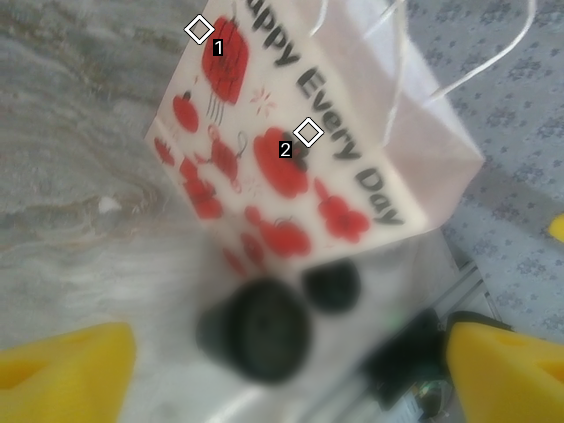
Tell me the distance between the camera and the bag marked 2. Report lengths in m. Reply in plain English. 0.232 m or so.
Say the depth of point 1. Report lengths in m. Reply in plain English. Around 0.255 m.
